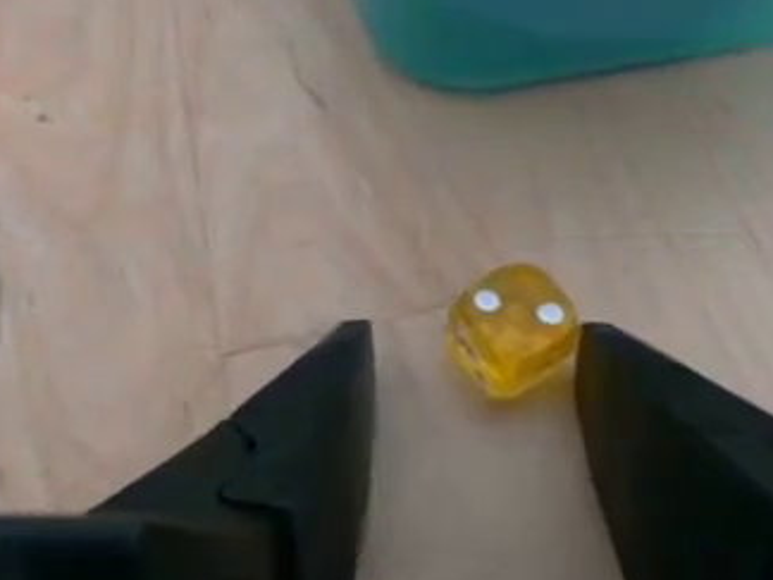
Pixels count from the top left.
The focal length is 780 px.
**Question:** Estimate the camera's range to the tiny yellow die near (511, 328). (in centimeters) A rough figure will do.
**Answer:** 11 cm.

